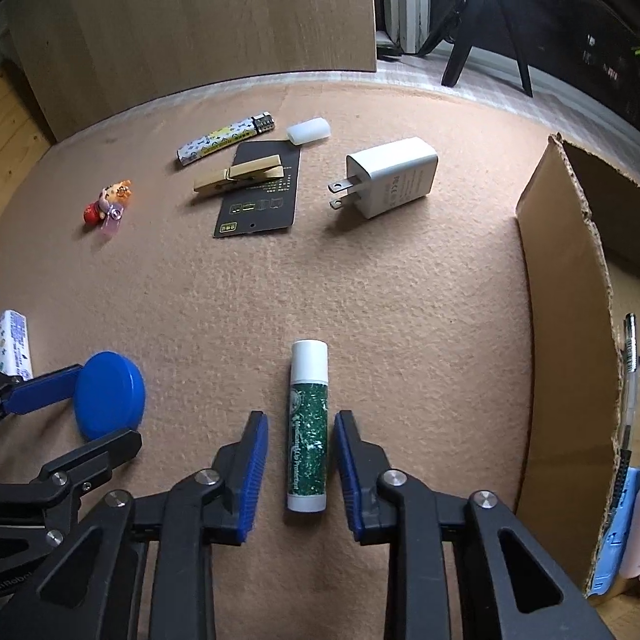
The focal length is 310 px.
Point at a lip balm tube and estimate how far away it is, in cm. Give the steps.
Position in the image: (308, 427)
Edges: (288, 426), (328, 426)
Size in the image = 328 - 288 = 40 px
True size: about 1.6 cm
Depth = focal length * true size / size in the image = 310 * 1.6 / 40 = 12.4 cm
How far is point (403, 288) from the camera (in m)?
0.14
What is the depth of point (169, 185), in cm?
19.9
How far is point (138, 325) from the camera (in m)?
0.16
